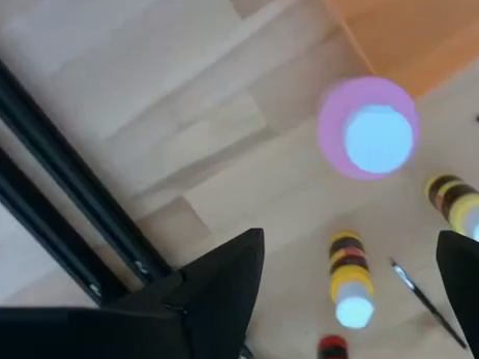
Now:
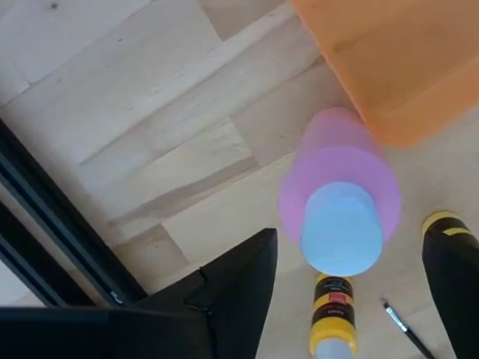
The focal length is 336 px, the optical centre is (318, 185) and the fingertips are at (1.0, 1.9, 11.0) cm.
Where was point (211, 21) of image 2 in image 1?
[231, 1]
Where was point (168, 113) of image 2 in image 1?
[190, 87]
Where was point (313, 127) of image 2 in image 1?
[329, 91]
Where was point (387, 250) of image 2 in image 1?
[394, 211]
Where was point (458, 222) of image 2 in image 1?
[457, 180]
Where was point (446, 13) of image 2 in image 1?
out of view
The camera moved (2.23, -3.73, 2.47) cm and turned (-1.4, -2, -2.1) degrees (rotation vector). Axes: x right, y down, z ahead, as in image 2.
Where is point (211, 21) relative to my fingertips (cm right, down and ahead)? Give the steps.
Same point in image 1: (231, 1)
Lens distortion: small
With the camera's turn undone = (231, 1) rotated by (1.4, 2, 2.1) degrees = (249, -11)
Disparity in x = 249 - 211 = 38 px
Pixels from centre = 249 - 318 = -69 px
Depth = (focal length * move right - pixels from centre * move ahead) / disparity = (336 * 2.23 - (-69) * 2.47) / 38 = (749.28 - (-170.43)) / 38 = 919.71 / 38 = 24.2 cm
Right of the camera = (x - centre x) * depth / focal length = (211 - 318) * 24.2 / 336 = -7.7 cm
Down from the camera = (y - centre y) * depth / focal length = (21 - 185) * 24.2 / 336 = -11.8 cm
Offset = (right, down, depth) - fingertips = (-7.7, -11.8, 24.2) - (1.0, 1.9, 11.0) = (-8.7, -13.7, 13.2) cm
Between the fingers? no
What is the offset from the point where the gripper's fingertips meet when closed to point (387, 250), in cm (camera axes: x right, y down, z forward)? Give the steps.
Same point in image 1: (394, 211)
Lens distortion: small
With the camera's turn undone = (394, 211) rotated by (1.4, 2, 2.1) degrees = (405, 206)
Disparity in y = 206 - 250 = -44 px
Pixels from centre = 206 - 185 = 21 px
Depth = (focal length * move down - pixels from centre * move ahead) / disparity = (336 * (-3.73) - 21 * 2.47) / (-44) = (-1253.28 - 51.87) / (-44) = -1305.15 / (-44) = 29.7 cm
Right of the camera = (x - centre x) * depth / focal length = (387 - 318) * 29.7 / 336 = 6.1 cm
Down from the camera = (y - centre y) * depth / focal length = (250 - 185) * 29.7 / 336 = 5.7 cm
Offset = (right, down, depth) - fingertips = (6.1, 5.7, 29.7) - (1.0, 1.9, 11.0) = (5.1, 3.8, 18.7) cm
Between the fingers? no
